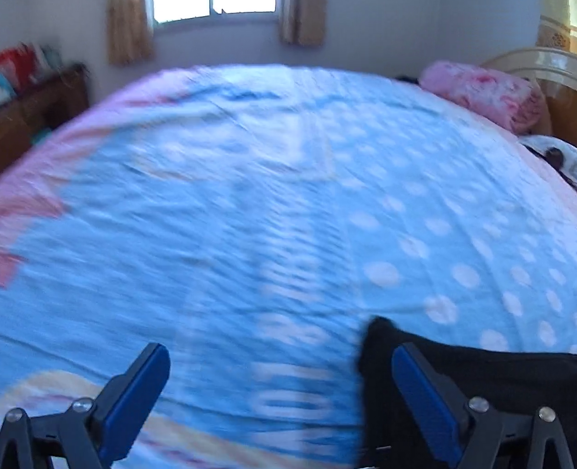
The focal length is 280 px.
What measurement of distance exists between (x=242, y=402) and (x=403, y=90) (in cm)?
115.8

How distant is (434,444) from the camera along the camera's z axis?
0.182ft

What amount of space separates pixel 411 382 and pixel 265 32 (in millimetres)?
2210

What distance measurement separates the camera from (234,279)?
0.21m

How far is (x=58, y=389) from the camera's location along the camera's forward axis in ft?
0.39

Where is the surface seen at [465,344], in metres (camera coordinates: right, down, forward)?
(0.137, 0.079, 0.173)

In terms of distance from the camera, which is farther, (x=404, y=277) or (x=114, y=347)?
(x=404, y=277)

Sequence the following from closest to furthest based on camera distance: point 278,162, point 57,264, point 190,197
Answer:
1. point 57,264
2. point 190,197
3. point 278,162

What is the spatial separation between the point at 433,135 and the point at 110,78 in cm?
229.9

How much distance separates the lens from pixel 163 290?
19.9 centimetres

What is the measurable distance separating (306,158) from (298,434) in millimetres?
332

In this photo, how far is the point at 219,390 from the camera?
146 millimetres

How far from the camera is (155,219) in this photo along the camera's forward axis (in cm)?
26.6

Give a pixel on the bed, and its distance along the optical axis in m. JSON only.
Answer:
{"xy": [241, 210], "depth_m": 0.282}

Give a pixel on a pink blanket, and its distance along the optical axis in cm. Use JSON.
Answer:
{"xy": [487, 91], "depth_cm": 83.3}

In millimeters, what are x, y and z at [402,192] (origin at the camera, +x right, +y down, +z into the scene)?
(142, -55, 330)

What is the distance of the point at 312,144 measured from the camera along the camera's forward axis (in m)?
0.42

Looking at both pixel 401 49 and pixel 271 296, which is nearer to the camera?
pixel 271 296

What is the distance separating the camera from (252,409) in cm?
13.8
